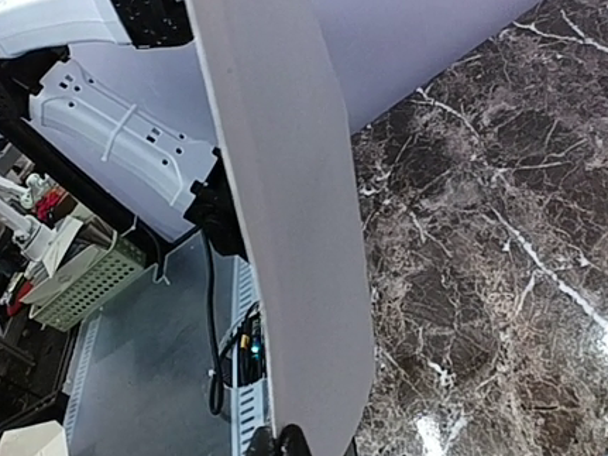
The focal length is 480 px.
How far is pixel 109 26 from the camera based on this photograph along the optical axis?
11.48 inches

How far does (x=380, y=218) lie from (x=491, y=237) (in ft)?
0.456

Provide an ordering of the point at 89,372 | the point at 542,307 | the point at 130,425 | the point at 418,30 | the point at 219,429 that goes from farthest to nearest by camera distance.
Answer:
the point at 89,372 → the point at 418,30 → the point at 130,425 → the point at 219,429 → the point at 542,307

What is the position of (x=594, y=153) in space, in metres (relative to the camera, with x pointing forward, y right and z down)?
(0.366, 0.253, -0.061)

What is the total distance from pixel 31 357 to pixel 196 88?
322.6 cm

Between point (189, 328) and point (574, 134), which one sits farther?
point (189, 328)

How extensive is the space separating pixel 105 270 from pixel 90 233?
0.224 feet

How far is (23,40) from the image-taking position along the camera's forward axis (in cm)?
33.5

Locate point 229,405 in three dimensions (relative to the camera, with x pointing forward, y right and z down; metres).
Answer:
(0.467, -0.074, 0.182)

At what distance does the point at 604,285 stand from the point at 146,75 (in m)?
0.585

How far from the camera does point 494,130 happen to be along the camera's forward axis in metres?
0.469

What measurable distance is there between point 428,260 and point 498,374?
13.7 cm

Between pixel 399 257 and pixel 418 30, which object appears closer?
pixel 399 257

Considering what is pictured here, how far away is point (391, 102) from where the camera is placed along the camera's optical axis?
66.0cm

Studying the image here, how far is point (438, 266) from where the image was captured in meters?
0.415

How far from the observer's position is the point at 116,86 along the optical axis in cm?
61.3

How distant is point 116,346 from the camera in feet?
2.308

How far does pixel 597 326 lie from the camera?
28.6 centimetres

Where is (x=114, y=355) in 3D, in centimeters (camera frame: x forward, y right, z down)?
(68.8, -28.7, 19.8)

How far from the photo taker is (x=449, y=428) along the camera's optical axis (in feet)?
1.034

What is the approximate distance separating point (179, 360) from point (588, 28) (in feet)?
2.061

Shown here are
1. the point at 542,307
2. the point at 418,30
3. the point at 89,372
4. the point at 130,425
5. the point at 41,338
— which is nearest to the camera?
the point at 542,307

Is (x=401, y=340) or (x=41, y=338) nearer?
(x=401, y=340)
